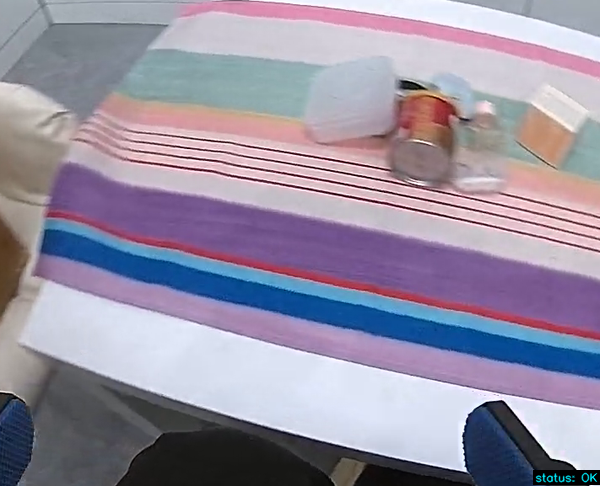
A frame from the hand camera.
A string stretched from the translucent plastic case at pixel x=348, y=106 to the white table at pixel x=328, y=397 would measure 23.9 cm.
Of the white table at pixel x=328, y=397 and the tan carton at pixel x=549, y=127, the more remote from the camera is the tan carton.
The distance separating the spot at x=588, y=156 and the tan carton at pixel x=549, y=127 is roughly 7.0 cm.
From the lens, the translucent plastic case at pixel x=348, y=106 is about 43.3 cm away.
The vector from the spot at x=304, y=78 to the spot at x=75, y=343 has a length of 33.5 cm.
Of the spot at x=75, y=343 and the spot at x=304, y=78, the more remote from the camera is the spot at x=304, y=78.
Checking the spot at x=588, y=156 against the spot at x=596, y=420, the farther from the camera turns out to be the spot at x=588, y=156.
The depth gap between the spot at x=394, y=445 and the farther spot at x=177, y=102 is 17.7 cm.
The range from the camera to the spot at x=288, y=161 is 45.2 cm.
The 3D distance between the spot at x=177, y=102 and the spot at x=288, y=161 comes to 14.0 cm.
